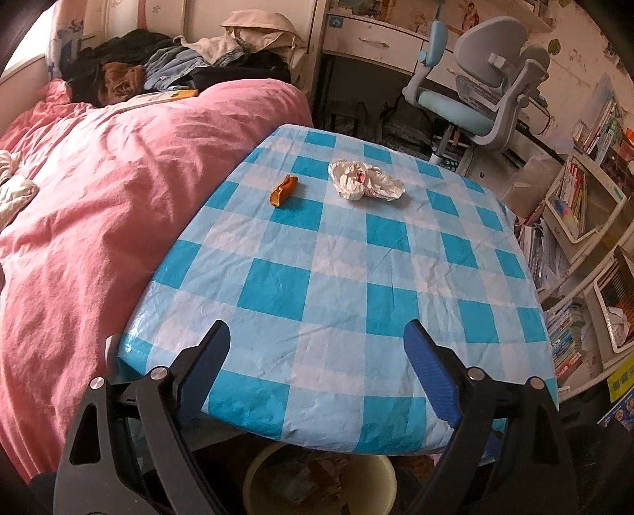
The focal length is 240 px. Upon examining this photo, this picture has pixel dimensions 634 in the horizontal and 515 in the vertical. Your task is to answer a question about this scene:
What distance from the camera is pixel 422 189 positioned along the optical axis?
37.4cm

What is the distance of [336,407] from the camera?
5.99 inches

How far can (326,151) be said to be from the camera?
0.392 metres

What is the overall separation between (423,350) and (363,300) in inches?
5.04

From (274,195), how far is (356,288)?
0.145 meters

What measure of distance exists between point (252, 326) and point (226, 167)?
0.234 meters

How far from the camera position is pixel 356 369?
0.175m

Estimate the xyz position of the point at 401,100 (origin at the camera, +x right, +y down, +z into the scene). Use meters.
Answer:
(0.522, -0.951, 1.185)

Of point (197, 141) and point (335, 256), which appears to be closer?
point (335, 256)

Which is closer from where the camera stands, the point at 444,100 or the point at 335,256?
the point at 335,256

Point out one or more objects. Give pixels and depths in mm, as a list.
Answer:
- orange scrap [283,191]: 282 mm
- crumpled white wrapper [364,182]: 315 mm
- checked table [340,285]: 226 mm

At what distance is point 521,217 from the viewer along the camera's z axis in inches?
29.14

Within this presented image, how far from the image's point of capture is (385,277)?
0.791 feet

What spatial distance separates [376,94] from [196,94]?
1160 mm

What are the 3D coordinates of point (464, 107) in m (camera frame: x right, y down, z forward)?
(0.482, -0.486, 0.567)

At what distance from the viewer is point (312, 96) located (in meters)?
0.947

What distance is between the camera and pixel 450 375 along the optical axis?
70mm

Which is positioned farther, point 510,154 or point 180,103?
point 510,154
